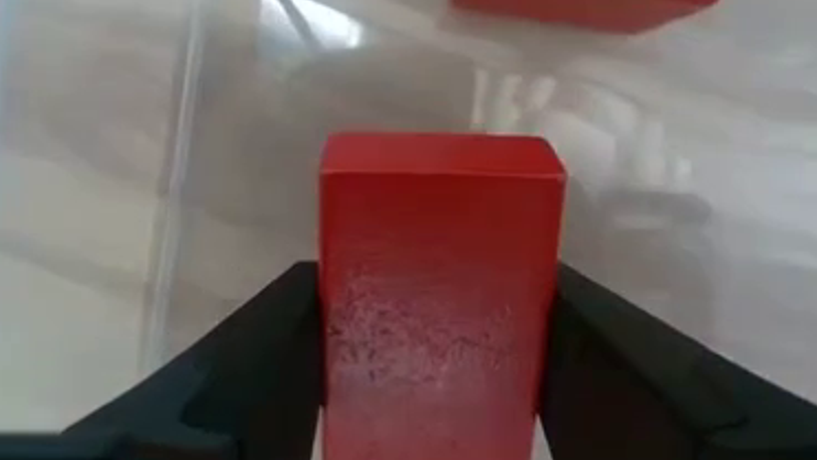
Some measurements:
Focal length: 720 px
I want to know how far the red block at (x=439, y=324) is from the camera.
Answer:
9.3 centimeters.
